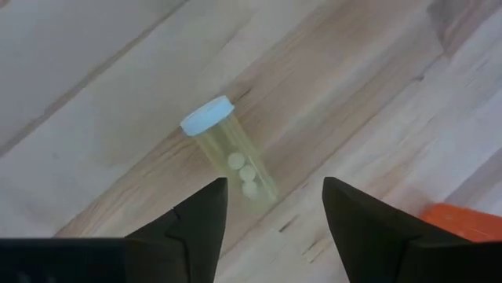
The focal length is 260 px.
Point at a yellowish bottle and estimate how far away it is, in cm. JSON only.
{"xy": [234, 160], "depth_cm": 14.7}
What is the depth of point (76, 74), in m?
0.121
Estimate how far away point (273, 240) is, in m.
0.167
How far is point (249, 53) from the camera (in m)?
0.139
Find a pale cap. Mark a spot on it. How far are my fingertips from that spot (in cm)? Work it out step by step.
Where the fingertips would meet: pixel (276, 186), depth ~ 10.9 cm
Pale cap: pixel (207, 115), depth ~ 11.5 cm
Forward = object depth - fingertip depth = 11.5 - 10.9 = 0.6 cm
Right of the fingertips ~ -3.0 cm
Down from the fingertips ~ -3.0 cm
Straight-line distance = sqrt(forward**2 + right**2 + down**2) = sqrt(0.6**2 + (-3.0)**2 + (-3.0)**2) = 4.3 cm
